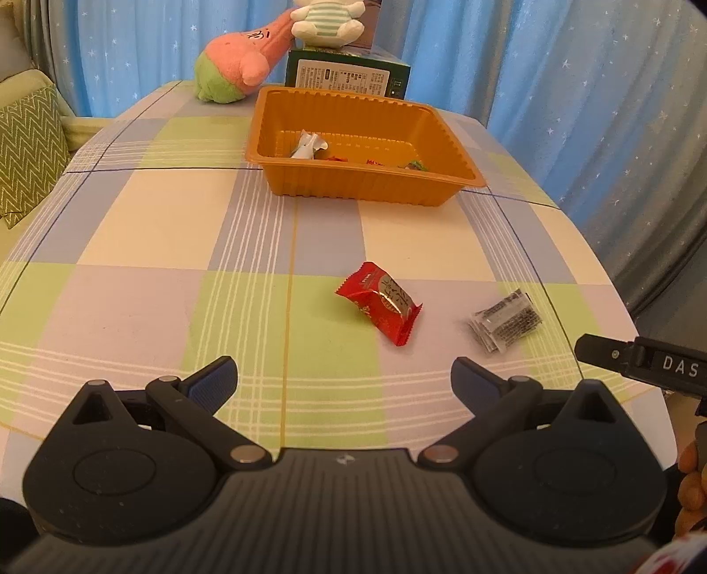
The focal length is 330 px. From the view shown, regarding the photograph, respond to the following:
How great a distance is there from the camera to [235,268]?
0.283 metres

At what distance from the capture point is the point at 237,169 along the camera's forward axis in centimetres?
38.6

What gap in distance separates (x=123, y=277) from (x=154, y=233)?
6.2cm

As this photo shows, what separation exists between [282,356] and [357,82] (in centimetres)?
45.5

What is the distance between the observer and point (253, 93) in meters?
0.575

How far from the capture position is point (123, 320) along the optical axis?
225mm

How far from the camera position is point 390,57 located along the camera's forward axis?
0.497 meters

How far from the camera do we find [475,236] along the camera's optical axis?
1.253 feet

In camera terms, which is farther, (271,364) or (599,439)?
(271,364)

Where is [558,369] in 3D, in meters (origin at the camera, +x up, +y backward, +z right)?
(-0.089, -0.266, 0.211)

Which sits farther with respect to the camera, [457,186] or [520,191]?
[520,191]

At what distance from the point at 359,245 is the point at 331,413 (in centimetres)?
17.5

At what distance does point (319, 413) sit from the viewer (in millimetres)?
212

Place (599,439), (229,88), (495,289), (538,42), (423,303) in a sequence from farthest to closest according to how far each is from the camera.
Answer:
(538,42) > (229,88) > (495,289) > (423,303) > (599,439)

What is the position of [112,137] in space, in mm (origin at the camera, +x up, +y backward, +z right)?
(231, -402, -379)

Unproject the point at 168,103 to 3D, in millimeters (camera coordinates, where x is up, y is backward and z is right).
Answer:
(346, -512, -346)

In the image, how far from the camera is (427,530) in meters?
0.040

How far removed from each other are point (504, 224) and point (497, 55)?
51.4 cm

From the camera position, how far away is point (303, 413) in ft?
0.689

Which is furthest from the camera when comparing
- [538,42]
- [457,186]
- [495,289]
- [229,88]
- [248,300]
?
[538,42]

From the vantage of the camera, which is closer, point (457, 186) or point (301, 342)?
point (301, 342)

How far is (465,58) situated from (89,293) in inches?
35.99

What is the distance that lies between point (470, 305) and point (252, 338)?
0.203 m
